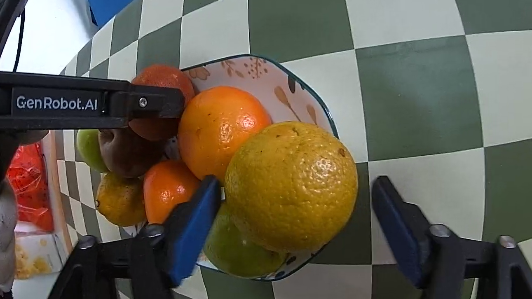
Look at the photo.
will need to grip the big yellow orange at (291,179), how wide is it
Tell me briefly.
The estimated width of the big yellow orange at (291,179) is 6 cm.
